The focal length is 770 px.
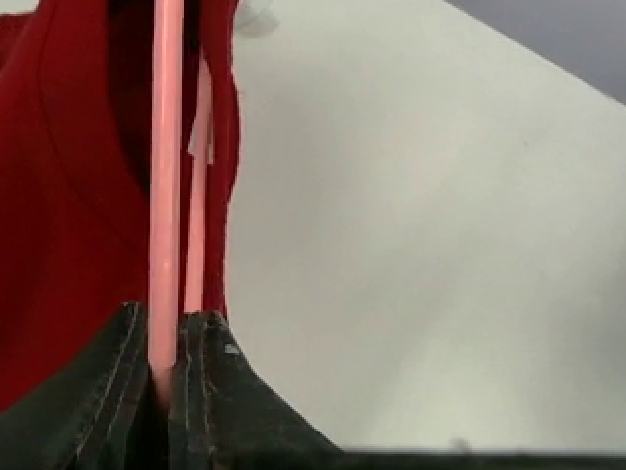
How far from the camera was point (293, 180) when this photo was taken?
0.500 m

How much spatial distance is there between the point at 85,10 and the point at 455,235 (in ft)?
1.200

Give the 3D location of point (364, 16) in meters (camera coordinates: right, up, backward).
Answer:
(0.039, 0.172, -0.621)

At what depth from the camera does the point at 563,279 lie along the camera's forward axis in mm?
515

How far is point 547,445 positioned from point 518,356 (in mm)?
53

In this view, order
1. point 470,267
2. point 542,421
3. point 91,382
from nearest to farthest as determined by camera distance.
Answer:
1. point 91,382
2. point 542,421
3. point 470,267

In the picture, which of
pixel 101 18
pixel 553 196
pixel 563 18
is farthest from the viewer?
pixel 563 18

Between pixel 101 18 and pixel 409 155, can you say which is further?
pixel 409 155

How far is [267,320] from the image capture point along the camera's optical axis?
43.4 cm

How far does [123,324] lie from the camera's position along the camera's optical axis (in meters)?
0.124

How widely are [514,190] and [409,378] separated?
177 mm

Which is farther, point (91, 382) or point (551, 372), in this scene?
point (551, 372)

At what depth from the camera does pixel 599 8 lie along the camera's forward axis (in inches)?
26.24

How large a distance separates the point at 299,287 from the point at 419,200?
116 millimetres

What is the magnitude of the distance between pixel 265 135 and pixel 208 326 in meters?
0.400

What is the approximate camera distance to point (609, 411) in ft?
1.530

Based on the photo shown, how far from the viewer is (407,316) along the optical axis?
1.522 ft

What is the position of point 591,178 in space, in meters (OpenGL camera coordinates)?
(0.195, 0.040, -0.580)

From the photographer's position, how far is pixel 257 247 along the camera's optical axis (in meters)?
0.461

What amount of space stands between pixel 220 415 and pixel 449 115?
1.680 feet

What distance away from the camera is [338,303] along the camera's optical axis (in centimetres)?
45.5

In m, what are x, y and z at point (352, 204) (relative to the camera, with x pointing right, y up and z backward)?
(0.024, 0.020, -0.503)

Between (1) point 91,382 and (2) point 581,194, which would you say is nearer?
(1) point 91,382
